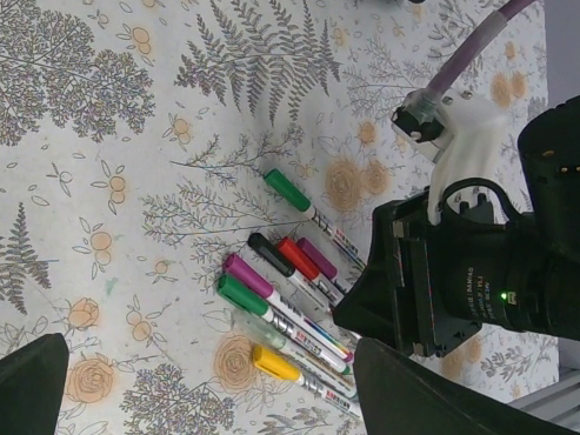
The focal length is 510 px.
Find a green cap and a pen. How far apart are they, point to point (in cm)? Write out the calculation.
Green cap: pixel (278, 181), depth ~ 36.7 cm
Pen: pixel (267, 361), depth ~ 36.0 cm
Difference across the image ~ 13.0 cm
Depth difference = 36.7 - 36.0 = 0.7 cm
Distance = sqrt(difference across the image**2 + depth difference**2) = sqrt(13.0**2 + 0.7**2) = 13.0 cm
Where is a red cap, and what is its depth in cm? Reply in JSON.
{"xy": [288, 248], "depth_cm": 36.7}
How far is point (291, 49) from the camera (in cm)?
38.3
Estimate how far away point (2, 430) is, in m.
0.105
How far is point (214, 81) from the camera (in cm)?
34.4
